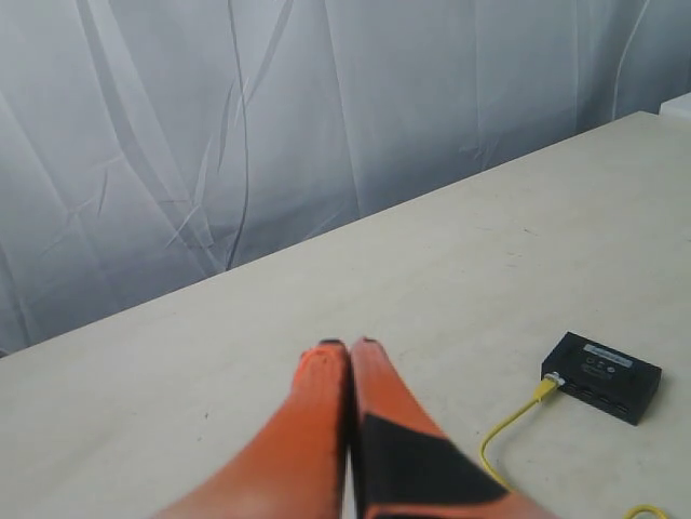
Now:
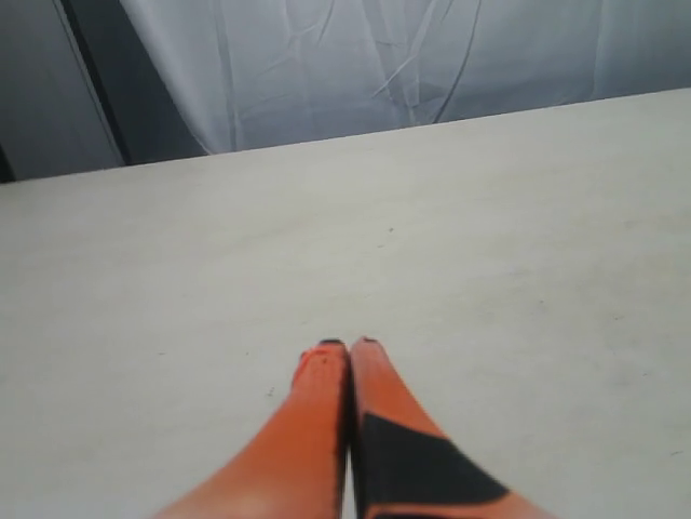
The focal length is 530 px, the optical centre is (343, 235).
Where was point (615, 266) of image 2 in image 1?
hidden
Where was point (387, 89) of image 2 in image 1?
[179, 237]
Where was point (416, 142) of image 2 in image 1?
[217, 295]
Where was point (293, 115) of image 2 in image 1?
[86, 283]
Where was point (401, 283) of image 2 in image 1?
hidden
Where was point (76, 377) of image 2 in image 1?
out of view
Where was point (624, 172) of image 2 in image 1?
[391, 297]
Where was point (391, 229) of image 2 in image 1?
[210, 413]
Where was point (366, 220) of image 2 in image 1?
[184, 407]
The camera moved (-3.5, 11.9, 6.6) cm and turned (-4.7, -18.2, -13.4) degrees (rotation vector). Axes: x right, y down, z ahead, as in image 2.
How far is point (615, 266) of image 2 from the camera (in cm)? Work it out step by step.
In image 1: hidden, so can't triangulate
Depth ~ 40.6 cm
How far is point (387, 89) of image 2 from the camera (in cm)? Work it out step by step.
In image 1: (179, 237)
Lens distortion: small
With the camera's turn undone = (179, 237) rotated by (4.7, 18.2, 13.4) degrees = (359, 177)
Parallax in y = 177 - 89 = 88 px
Pixels from centre = 177 - 235 = -58 px
Depth = (focal length * move down - pixels from centre * move ahead) / parallax = (530 * 11.9 - (-58) * 6.6) / 88 = (6307 - (-382.8)) / 88 = 6689.8 / 88 = 76.0 cm
